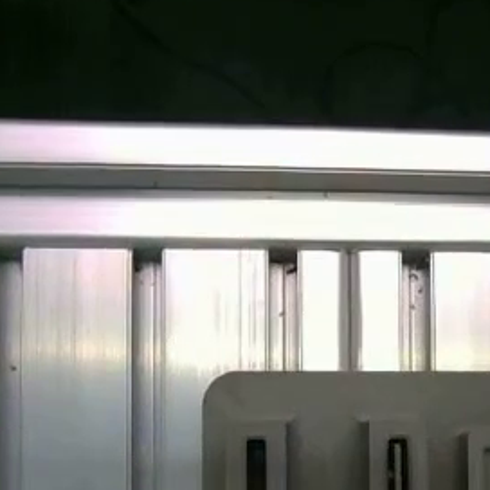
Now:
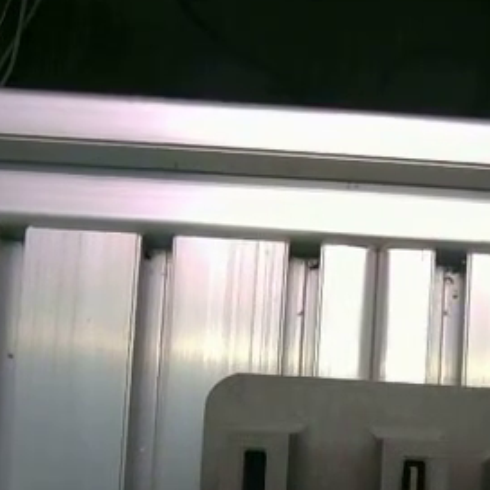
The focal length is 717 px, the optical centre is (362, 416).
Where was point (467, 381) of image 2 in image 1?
[436, 366]
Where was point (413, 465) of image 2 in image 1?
[396, 443]
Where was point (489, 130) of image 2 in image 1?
[442, 140]
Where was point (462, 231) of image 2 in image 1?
[424, 232]
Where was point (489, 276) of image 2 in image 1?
[449, 271]
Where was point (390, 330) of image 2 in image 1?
[365, 325]
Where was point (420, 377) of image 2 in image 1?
[395, 365]
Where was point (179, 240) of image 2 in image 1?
[167, 253]
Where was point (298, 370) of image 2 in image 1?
[283, 365]
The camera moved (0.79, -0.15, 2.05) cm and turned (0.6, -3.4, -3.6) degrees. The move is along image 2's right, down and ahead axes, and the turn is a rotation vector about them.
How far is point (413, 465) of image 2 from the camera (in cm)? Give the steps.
In image 1: (396, 443)
Lens distortion: small
Without the rotation = (396, 443) rotated by (-0.6, 3.4, 3.6) degrees = (437, 454)
Disparity in x = 437 − 413 = 24 px
Pixels from centre = 437 − 362 = 75 px
Depth = (focal length × move right − pixels from centre × move ahead) / disparity = (717 × 0.79 − 75 × 2.05) / 24 = (566.43 − 153.75) / 24 = 412.68 / 24 = 17.2 cm
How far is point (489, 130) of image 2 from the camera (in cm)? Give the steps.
In image 1: (442, 140)
Lens distortion: small
Without the rotation = (442, 140) rotated by (-0.6, 3.4, 3.6) degrees = (502, 153)
Disparity in y = 153 − 130 = 23 px
Pixels from centre = 153 − 416 = -263 px
Depth = (focal length × move down − pixels from centre × move ahead) / disparity = (717 × (-0.15) − (-263) × 2.05) / 23 = (-107.55 − (-539.15)) / 23 = 431.6 / 23 = 18.8 cm
